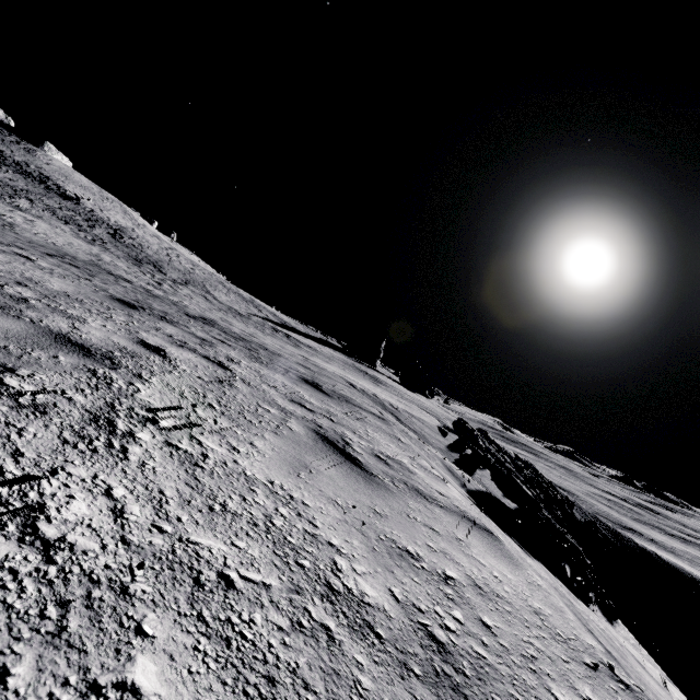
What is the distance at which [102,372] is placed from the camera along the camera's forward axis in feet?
7.98

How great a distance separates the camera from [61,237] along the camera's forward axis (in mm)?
19766

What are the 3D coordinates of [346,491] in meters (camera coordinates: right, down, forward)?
(-0.03, 1.10, 2.72)

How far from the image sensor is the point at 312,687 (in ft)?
3.44

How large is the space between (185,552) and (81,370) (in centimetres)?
166

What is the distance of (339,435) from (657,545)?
85.0 metres

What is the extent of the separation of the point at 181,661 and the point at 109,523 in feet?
1.77

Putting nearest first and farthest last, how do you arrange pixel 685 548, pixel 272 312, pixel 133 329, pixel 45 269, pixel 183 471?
1. pixel 183 471
2. pixel 133 329
3. pixel 45 269
4. pixel 272 312
5. pixel 685 548

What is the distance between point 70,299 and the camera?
4.68m

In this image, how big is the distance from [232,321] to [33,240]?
360 inches

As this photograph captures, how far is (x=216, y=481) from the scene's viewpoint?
1.87 m

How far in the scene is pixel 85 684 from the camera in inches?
30.0

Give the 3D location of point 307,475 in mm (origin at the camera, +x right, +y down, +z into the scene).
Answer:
(-321, 953, 2664)

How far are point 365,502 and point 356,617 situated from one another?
126cm

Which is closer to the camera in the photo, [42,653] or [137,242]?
[42,653]

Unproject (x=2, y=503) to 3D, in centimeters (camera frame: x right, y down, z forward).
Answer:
(-106, 47, 106)

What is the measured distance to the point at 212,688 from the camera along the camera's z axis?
0.89m

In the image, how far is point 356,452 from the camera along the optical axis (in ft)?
12.9

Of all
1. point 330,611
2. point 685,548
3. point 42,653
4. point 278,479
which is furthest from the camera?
point 685,548

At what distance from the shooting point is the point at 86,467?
1.42 m

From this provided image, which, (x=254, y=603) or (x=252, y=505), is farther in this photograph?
(x=252, y=505)

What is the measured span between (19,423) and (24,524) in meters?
0.61
